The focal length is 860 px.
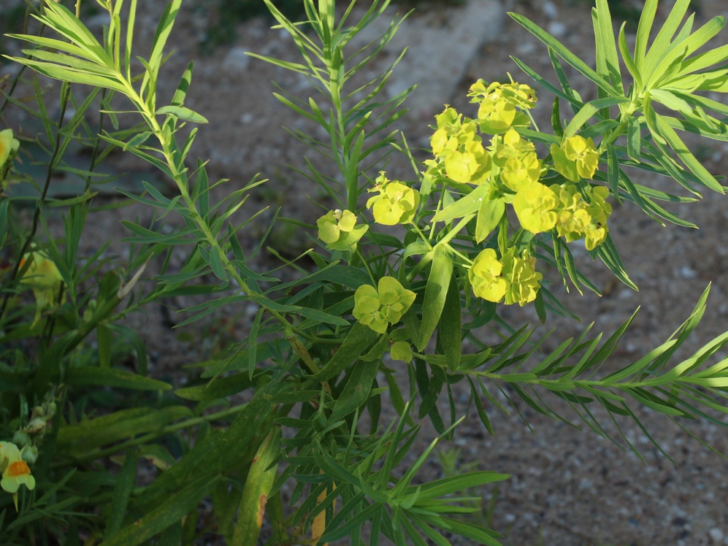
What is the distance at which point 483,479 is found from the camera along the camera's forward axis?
0.86m

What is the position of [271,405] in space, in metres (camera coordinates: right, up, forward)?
(-0.12, -0.17, 1.10)

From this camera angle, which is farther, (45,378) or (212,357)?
(212,357)

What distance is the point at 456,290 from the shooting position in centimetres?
102

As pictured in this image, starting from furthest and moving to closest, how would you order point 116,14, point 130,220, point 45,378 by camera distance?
1. point 130,220
2. point 45,378
3. point 116,14

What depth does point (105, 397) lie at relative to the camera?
68.5 inches

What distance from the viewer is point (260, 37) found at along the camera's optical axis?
326cm

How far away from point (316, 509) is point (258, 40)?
8.35 ft

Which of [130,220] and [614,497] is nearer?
[614,497]

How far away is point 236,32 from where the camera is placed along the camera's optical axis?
10.7 feet

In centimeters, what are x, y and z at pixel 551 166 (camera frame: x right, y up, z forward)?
(21, 12, 93)

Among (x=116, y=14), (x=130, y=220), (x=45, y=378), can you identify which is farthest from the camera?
(x=130, y=220)

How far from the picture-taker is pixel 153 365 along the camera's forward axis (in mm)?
2038

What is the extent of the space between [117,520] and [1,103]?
5.89 feet

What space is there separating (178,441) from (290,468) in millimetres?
749

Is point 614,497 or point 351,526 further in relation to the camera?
point 614,497

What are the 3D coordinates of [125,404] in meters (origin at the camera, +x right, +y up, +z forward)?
(-0.48, -0.26, 1.73)

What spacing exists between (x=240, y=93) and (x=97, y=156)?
1917 mm

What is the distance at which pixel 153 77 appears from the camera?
2.93 ft

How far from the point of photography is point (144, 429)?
133 centimetres

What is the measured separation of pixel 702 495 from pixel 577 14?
6.51 feet

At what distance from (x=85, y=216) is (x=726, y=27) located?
104 inches

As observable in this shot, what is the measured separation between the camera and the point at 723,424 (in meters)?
1.01
